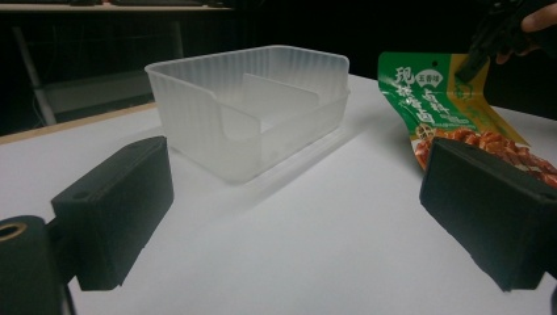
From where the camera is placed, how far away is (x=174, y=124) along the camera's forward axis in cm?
29.7

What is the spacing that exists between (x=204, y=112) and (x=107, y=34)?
5.848 feet

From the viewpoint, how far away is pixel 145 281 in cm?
18.0

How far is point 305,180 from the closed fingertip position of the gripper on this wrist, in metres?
0.181

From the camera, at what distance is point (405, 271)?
198mm

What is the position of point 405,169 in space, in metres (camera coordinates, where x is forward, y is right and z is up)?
(0.320, 0.144, -0.015)

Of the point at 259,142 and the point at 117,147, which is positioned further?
the point at 117,147

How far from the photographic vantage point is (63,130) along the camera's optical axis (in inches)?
14.57

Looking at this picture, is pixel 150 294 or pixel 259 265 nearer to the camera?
pixel 150 294

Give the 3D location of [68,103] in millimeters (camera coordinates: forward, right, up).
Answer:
(1510, -1115, 289)

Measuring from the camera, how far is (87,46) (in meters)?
1.560

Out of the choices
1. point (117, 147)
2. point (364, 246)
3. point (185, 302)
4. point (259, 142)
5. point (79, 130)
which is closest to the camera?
point (185, 302)

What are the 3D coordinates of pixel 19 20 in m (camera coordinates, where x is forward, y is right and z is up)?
(0.851, -0.775, 0.411)

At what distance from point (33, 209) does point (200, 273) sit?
0.533ft

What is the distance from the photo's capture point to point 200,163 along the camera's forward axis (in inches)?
11.92

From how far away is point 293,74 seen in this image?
431mm

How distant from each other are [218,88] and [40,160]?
8.40 inches

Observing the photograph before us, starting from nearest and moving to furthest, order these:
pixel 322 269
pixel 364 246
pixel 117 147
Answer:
pixel 322 269, pixel 364 246, pixel 117 147

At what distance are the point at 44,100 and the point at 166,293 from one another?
1.644 m

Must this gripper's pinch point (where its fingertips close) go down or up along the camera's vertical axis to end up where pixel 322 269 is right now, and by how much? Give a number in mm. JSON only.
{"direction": "down", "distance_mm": 71}

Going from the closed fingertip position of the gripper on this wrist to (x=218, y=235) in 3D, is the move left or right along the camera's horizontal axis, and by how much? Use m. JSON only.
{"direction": "left", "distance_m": 0.056}

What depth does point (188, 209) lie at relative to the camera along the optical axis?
244mm

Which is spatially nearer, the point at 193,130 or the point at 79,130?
the point at 193,130

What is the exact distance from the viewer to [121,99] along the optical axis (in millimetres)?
1745

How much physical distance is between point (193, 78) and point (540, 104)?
2.049ft

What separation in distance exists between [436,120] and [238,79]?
266 millimetres

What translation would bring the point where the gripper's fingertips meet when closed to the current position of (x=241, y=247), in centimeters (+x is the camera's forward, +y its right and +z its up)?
(9.7, -3.7, -6.0)
